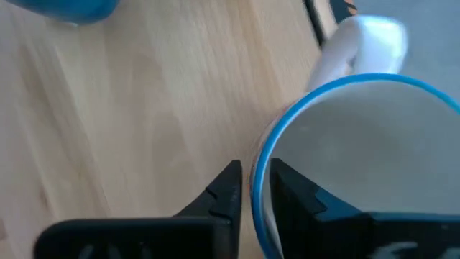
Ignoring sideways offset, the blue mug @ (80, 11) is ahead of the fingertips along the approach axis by 7.0 centimeters.
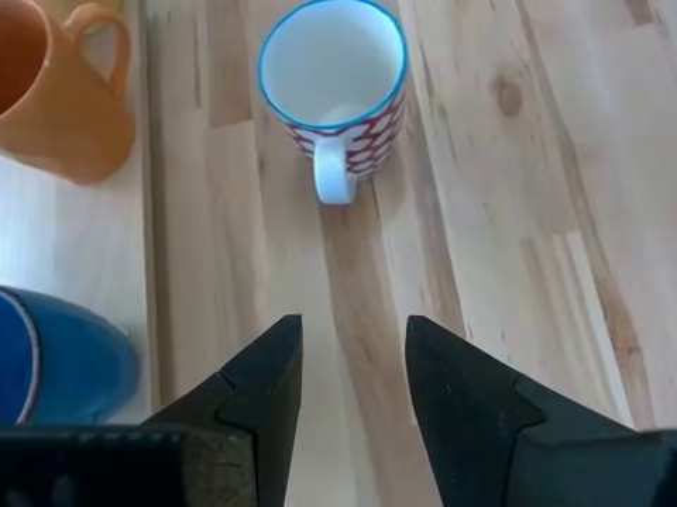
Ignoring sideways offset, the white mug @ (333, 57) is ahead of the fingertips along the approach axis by 21.0 centimeters.
